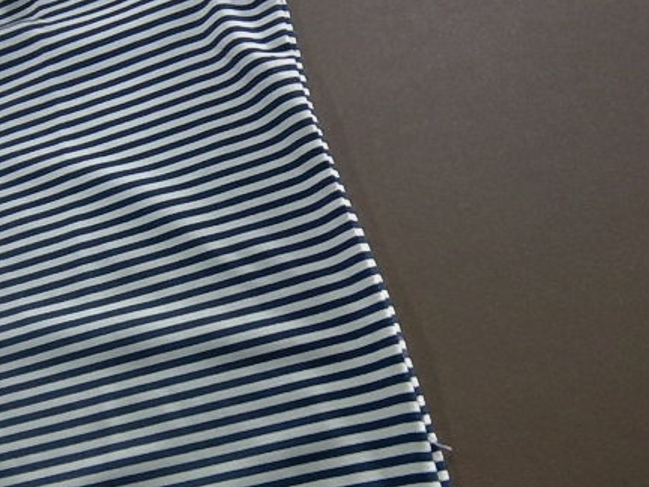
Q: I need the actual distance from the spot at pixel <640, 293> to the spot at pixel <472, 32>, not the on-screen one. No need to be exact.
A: approx 115 mm
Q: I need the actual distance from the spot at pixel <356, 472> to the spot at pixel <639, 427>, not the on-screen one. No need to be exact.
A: approx 91 mm
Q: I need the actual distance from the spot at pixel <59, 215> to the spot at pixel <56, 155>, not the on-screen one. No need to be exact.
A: approx 27 mm
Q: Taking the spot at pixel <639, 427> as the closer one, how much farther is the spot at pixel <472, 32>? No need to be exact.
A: Around 49 mm deeper.
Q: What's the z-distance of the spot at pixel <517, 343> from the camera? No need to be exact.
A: Approximately 237 mm.
